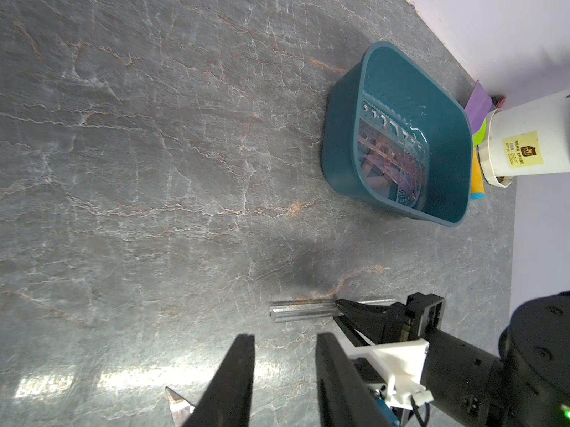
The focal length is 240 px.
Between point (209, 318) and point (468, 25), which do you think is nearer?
point (209, 318)

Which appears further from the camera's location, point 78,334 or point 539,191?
point 539,191

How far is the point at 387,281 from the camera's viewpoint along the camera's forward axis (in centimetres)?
35.6

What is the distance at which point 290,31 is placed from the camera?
26.9cm

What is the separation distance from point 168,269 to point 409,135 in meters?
0.380

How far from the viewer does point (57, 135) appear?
0.543 feet

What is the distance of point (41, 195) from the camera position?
0.529 ft

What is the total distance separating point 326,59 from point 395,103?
0.395 ft

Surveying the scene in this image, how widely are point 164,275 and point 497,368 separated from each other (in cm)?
25.8

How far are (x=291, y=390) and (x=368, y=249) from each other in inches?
7.35

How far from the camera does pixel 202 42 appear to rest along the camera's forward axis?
21.8 cm

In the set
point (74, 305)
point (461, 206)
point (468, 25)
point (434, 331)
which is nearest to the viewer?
point (74, 305)

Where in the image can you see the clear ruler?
(300,310)

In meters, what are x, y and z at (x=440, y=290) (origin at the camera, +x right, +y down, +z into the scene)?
(0.274, 0.128, 0.432)

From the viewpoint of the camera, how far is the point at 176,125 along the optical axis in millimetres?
206

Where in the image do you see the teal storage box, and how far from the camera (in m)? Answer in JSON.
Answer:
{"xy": [343, 148], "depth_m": 0.243}

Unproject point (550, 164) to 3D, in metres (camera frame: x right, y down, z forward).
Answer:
(0.493, -0.085, 0.453)

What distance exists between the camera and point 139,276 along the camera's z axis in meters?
0.191

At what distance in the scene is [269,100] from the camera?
0.254 meters
